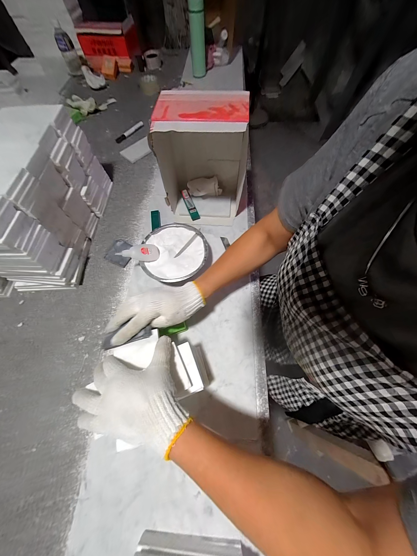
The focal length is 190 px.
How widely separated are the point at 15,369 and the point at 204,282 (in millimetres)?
459

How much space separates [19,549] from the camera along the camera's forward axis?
0.986ft

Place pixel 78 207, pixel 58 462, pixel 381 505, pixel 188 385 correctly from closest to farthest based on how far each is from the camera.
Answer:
pixel 381 505 < pixel 188 385 < pixel 58 462 < pixel 78 207

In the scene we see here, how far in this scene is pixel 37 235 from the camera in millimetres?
388

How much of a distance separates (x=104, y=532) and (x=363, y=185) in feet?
1.93

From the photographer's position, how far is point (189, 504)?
12.15 inches

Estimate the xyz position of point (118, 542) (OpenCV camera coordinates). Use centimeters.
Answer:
(-13.9, 40.5, 29.2)

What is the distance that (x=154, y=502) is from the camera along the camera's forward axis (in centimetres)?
31.3

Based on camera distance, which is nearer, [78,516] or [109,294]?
[78,516]

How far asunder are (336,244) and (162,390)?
0.27 metres

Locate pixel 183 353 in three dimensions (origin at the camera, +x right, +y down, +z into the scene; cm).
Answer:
(-4.3, 12.9, 32.6)

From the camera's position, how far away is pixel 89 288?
49.4 cm

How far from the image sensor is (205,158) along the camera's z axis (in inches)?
20.49

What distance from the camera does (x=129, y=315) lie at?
0.33 meters

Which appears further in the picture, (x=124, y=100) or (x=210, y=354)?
(x=124, y=100)

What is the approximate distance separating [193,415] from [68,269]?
43.1cm

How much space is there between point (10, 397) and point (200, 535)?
43.4 cm

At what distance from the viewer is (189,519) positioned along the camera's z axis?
30.1cm

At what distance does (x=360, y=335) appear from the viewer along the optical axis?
176 mm

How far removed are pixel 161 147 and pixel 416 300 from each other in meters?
0.47

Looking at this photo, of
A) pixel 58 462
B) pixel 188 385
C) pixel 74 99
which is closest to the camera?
pixel 188 385

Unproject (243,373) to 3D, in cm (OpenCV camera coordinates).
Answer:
(7.1, 19.5, 38.9)
